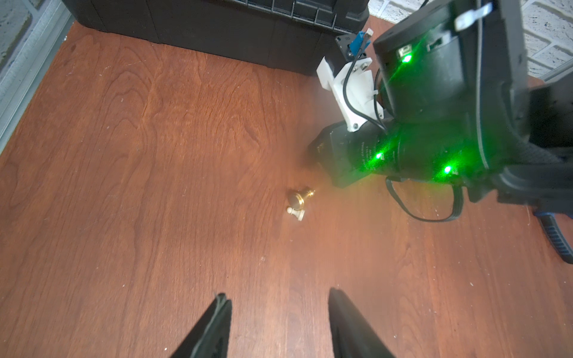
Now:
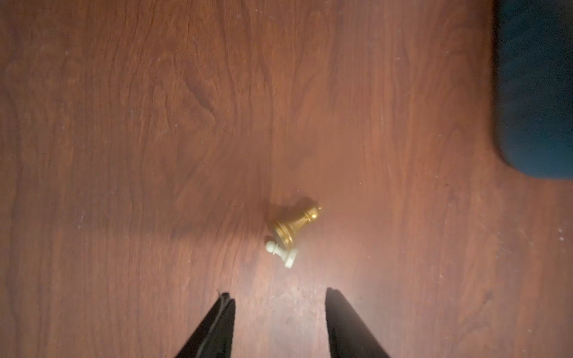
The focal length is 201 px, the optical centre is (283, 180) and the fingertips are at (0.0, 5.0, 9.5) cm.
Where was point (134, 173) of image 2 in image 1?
[216, 169]
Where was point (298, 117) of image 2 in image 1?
[300, 147]
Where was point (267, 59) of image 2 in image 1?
[284, 121]
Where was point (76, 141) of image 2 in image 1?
[186, 151]
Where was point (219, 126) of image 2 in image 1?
[261, 148]
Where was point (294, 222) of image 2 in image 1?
[303, 194]
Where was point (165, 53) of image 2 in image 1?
[235, 114]
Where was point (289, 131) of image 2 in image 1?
[296, 153]
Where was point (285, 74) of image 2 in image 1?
[292, 128]
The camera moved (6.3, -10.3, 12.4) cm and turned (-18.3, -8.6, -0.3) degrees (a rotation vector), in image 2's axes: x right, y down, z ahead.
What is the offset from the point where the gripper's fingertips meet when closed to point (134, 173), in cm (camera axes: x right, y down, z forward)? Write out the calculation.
Match in image 1: (216, 169)
Lens distortion: small
Without the rotation = (216, 169) rotated by (18.3, 8.6, 0.3) degrees = (245, 102)
Parallax in x = 245 - 134 = 111 px
Pixels from centre = 245 - 283 = -38 px
Depth = (focal length · move right - pixels from centre · move ahead) / parallax = (201 · 6.3 - (-38) · 12.4) / 111 = (1266.3 - (-471.2)) / 111 = 1737.5 / 111 = 15.7 cm
Right of the camera = (x - centre x) · depth / focal length = (134 - 283) · 15.7 / 201 = -11.6 cm
Down from the camera = (y - centre y) · depth / focal length = (173 - 180) · 15.7 / 201 = -0.5 cm
From the fingertips = (right, down, depth) - fingertips = (-11.6, -0.5, 15.7) - (0.0, 5.0, 9.5) = (-11.6, -5.5, 6.2) cm
Between the fingers? no
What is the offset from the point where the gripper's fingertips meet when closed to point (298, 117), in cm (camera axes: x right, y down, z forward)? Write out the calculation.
Match in image 1: (300, 147)
Lens distortion: small
Without the rotation = (300, 147) rotated by (18.3, 8.6, 0.3) degrees = (335, 73)
Parallax in y = 73 - 117 = -44 px
Pixels from centre = 73 - 180 = -107 px
Depth = (focal length · move down - pixels from centre · move ahead) / parallax = (201 · (-10.3) - (-107) · 12.4) / (-44) = (-2070.3 - (-1326.8)) / (-44) = -743.5 / (-44) = 16.9 cm
Right of the camera ≈ 1.2 cm
Down from the camera ≈ -5.0 cm
From the fingertips = (right, down, depth) - fingertips = (1.2, -5.0, 16.9) - (0.0, 5.0, 9.5) = (1.2, -10.0, 7.4) cm
Between the fingers? no
